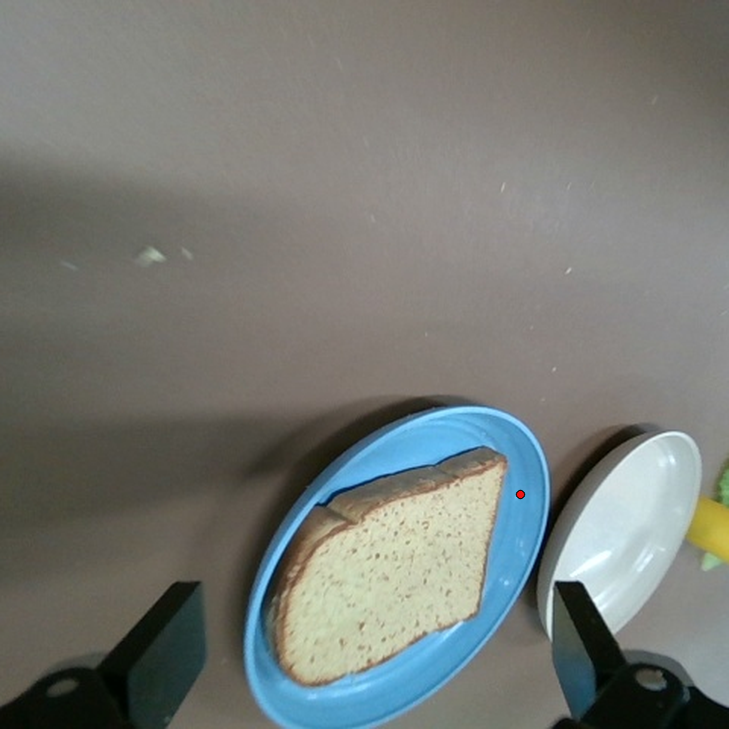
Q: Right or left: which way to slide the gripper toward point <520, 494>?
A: right
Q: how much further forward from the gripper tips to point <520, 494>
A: 20.9 centimeters
